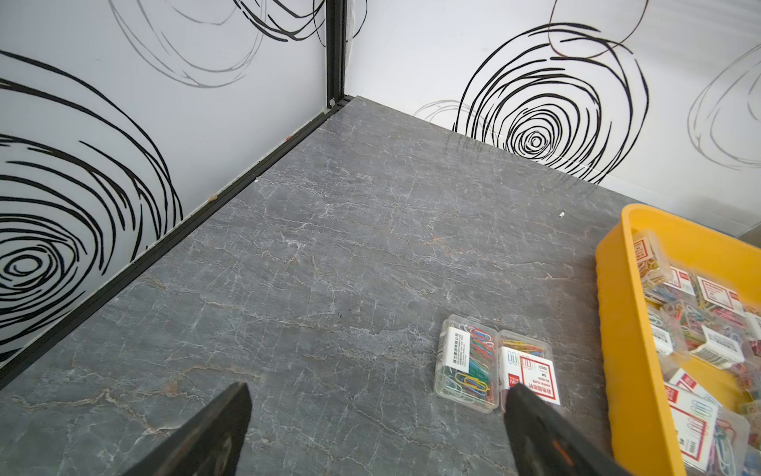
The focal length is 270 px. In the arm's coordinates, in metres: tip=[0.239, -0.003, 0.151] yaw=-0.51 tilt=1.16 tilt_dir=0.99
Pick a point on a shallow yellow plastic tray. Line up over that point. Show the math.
Shallow yellow plastic tray: pixel (646, 445)
Where the gripper would land: (347, 437)
Gap right in the image ≈ 0.211 m
Gap up in the image ≈ -0.006 m
Image right, in the arm's axes = (cos(yaw), sin(yaw)) = (cos(-0.51), sin(-0.51)) = (0.873, -0.488)
Image up, in the arm's axes = (-sin(yaw), cos(yaw)) = (0.488, 0.873)
Move = gap right · image right + gap up · image up = 0.211 · (0.873, -0.488) + (-0.006) · (0.488, 0.873) = (0.181, -0.108) m
New position = tip + move = (0.239, -0.003) + (0.181, -0.108) = (0.420, -0.111) m
Distance to move = √(0.181² + (-0.108)²) = 0.211 m
Lined up before moving (within 0.02 m)? 0.211 ≥ 0.02, so no
